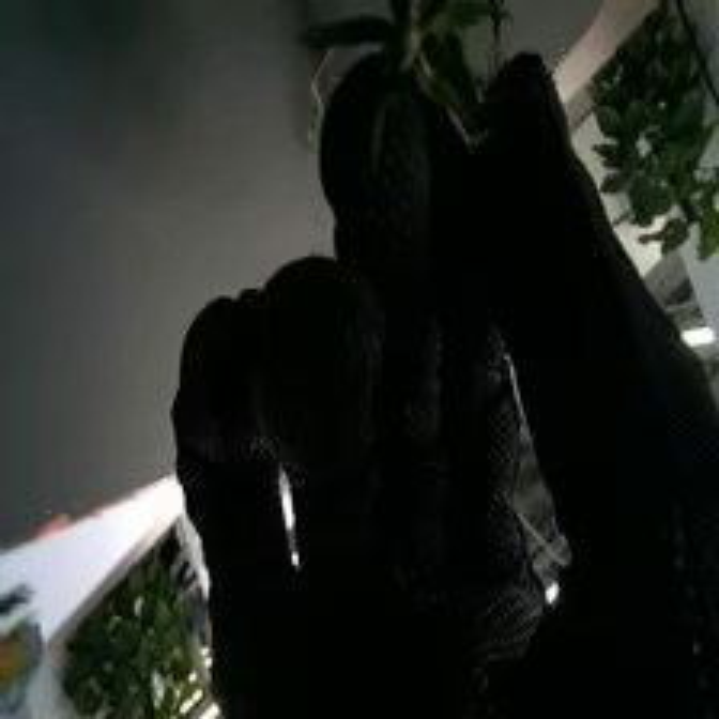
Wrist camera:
What's the range from the camera to the spot at pixel (101, 251) (cm)?
Answer:
Approx. 10.7cm.
How far is the spot at pixel (146, 229) away from the spot at pixel (75, 62) (cm)?
Answer:
Approx. 4.3cm.
The spot at pixel (146, 229) and the spot at pixel (139, 72): which is further from the camera?
Answer:
The spot at pixel (146, 229).
Pick the farther one: the spot at pixel (75, 62) or the spot at pixel (129, 168).
Answer:
The spot at pixel (129, 168).
Farther one, the spot at pixel (113, 36) or the spot at pixel (113, 197)?
Answer:
The spot at pixel (113, 197).
Estimate, in the real 3D scene, the distance from the spot at pixel (101, 251) to the spot at pixel (129, 168). Measure in cm.
Answer:
Approx. 2.2cm.
